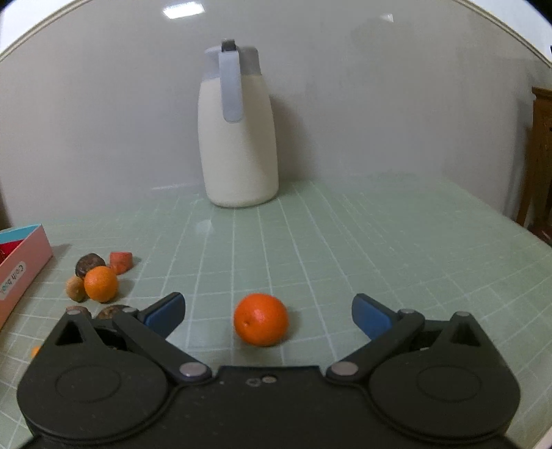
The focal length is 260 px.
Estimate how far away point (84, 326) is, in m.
0.067
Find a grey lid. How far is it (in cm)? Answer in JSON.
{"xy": [250, 66], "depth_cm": 32.4}
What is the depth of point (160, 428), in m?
0.035
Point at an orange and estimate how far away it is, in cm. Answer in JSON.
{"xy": [261, 322], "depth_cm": 16.3}
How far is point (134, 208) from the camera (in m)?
0.462
